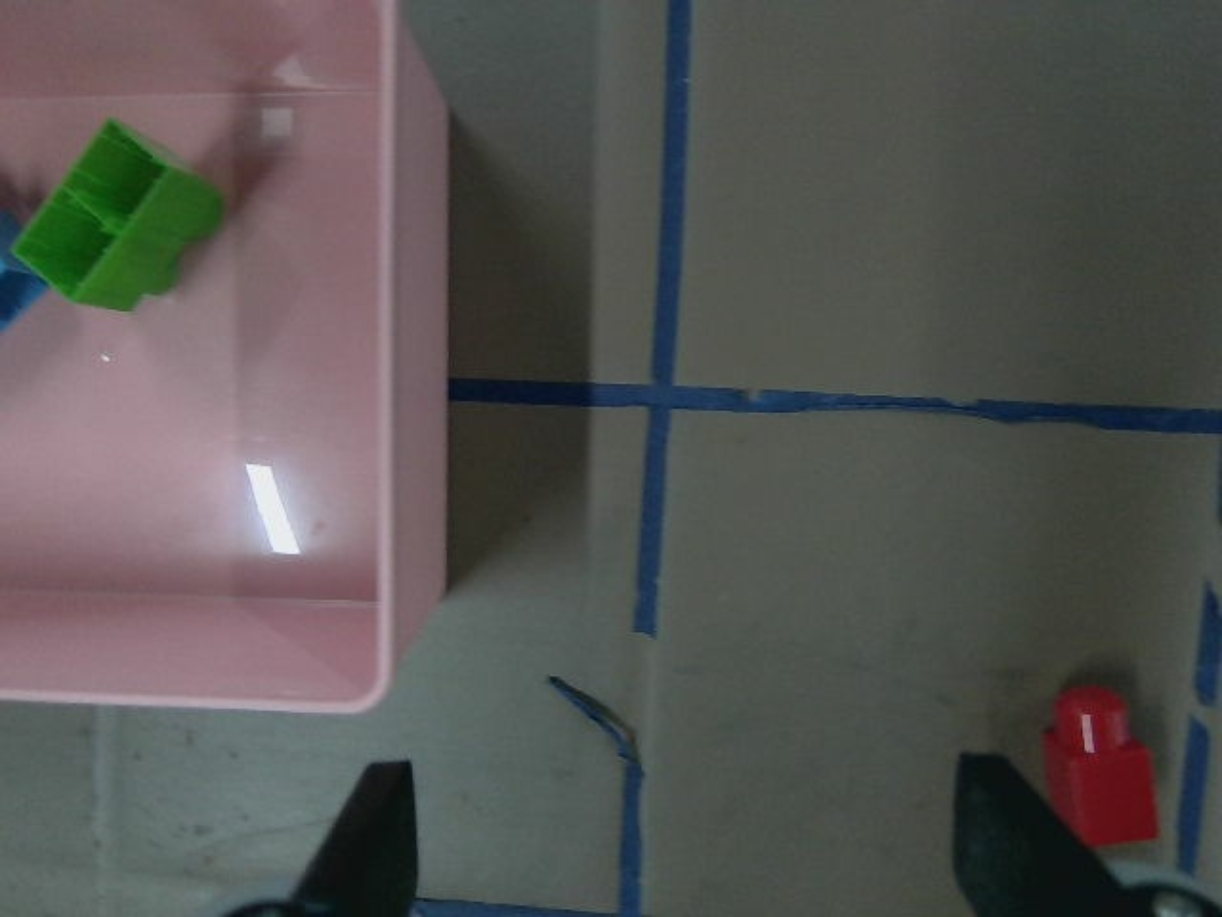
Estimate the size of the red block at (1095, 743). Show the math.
Physical size ≈ 6.1 cm
Endpoints: (1089, 688), (1108, 844)
Size in pixels = √((1108 - 1089)² + (844 - 688)²) = 157 px
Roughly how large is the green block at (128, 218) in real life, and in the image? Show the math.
Physical size ≈ 6.8 cm
Endpoints: (69, 297), (175, 157)
Size in pixels = √((175 - 69)² + (297 - 157)²) = 176 px
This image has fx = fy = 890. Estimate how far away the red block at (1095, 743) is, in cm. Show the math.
Depth = focal length × physical size / size in pixels = 890 × 6.1 / 157 = 34.6 cm
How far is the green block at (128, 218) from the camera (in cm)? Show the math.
Depth = focal length × physical size / size in pixels = 890 × 6.8 / 176 = 34.4 cm
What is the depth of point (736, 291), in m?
0.373
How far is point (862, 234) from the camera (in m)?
0.367
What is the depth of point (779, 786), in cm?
39.1
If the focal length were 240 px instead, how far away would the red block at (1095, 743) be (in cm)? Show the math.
Depth = focal length × physical size / size in pixels = 240 × 6.1 / 157 = 9.3 cm
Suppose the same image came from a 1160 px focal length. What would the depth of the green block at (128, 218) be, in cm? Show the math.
Depth = focal length × physical size / size in pixels = 1160 × 6.8 / 176 = 44.8 cm
